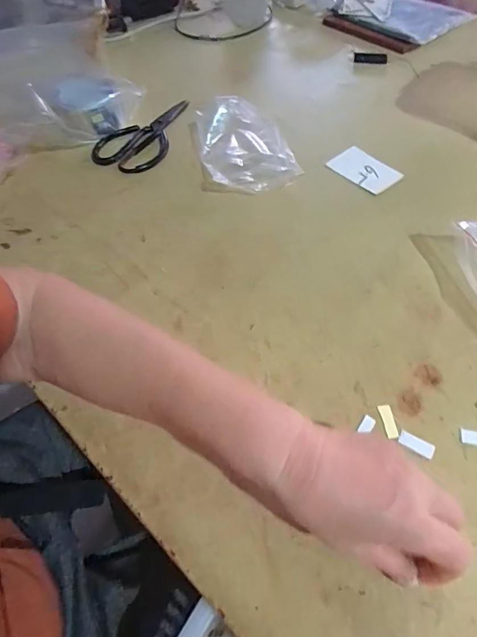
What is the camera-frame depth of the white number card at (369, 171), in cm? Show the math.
Edges: (337, 155), (391, 186)
True size across the line of sight ~ 8.8 cm
Size in the image = sqrt((391 - 337)**2 + (186 - 155)**2) = 62 px
Focal length ~ 430 px
Distance from the camera = focal length * true size / size in the image = 430 * 8.8 / 62 = 61.0 cm
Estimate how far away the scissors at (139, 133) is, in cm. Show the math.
Edges: (91, 151), (188, 107)
True size across the line of sight ~ 16.3 cm
Size in the image = sqrt((188 - 91)**2 + (151 - 107)**2) = 107 px
Distance from the camera = focal length * true size / size in the image = 430 * 16.3 / 107 = 65.5 cm
